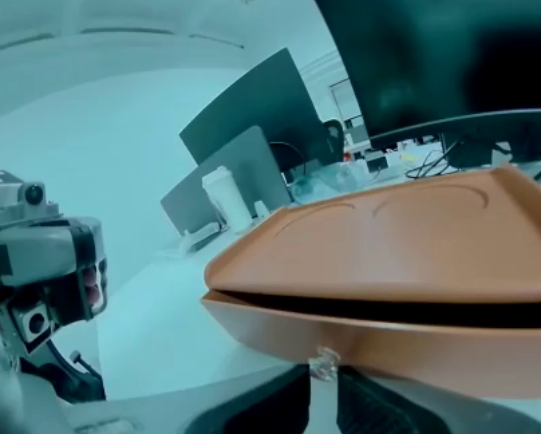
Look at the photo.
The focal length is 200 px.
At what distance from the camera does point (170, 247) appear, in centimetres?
Point (170, 247) sits about 90 centimetres away.
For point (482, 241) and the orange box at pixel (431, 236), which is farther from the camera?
My answer is the orange box at pixel (431, 236).
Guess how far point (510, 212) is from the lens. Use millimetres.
The depth is 64 millimetres.
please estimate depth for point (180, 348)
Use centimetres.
About 23 centimetres.
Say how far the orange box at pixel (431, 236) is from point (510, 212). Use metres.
I'd say 0.05 metres.
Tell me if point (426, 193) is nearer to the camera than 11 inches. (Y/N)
Y
